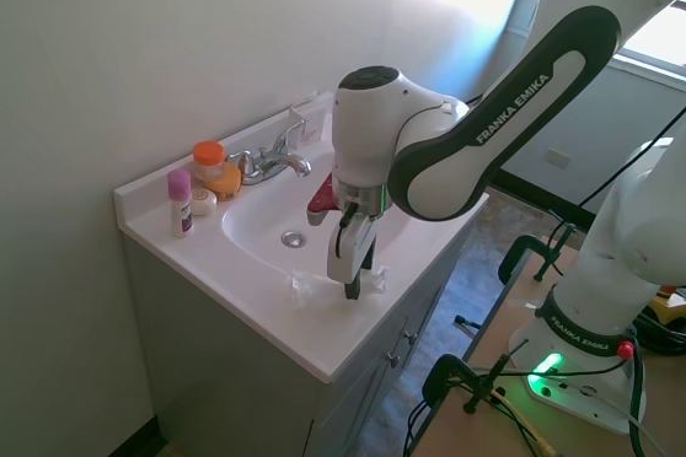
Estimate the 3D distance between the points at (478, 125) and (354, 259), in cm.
24.3
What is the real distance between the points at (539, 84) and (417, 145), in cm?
12.7
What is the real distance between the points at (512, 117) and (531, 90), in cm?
2.8
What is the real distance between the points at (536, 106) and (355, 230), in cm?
25.8
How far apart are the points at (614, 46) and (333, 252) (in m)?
0.36
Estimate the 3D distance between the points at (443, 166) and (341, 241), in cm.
17.2
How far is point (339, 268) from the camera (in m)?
0.64
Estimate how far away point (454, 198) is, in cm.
49.9
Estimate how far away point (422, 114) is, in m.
0.56
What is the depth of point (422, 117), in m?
0.56
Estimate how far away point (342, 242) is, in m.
0.61
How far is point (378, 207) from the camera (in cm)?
63.5
